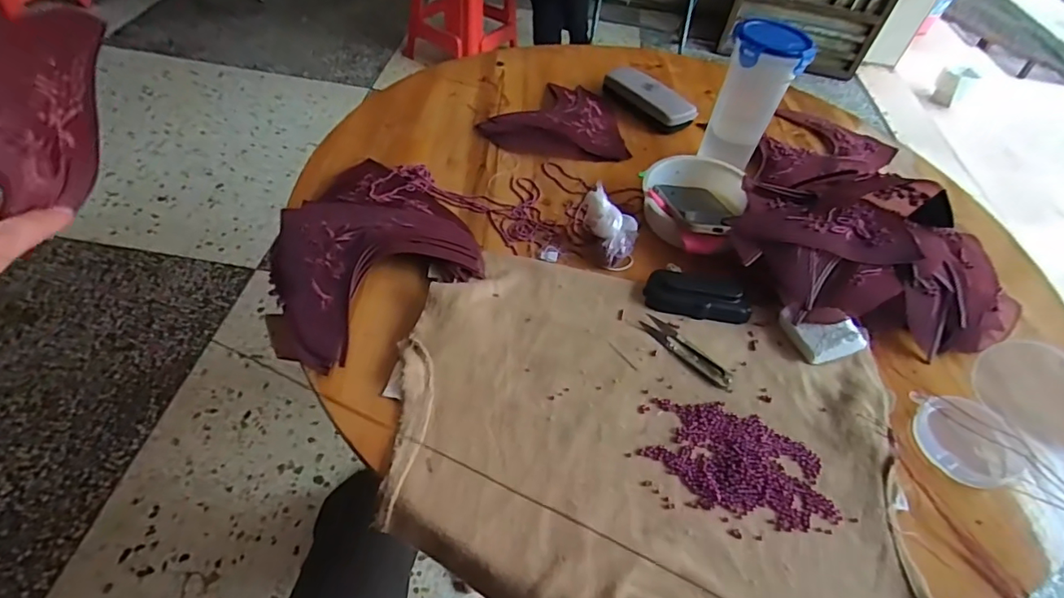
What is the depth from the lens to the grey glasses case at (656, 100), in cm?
84.2
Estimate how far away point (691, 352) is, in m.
0.523
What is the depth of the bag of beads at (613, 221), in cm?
60.2
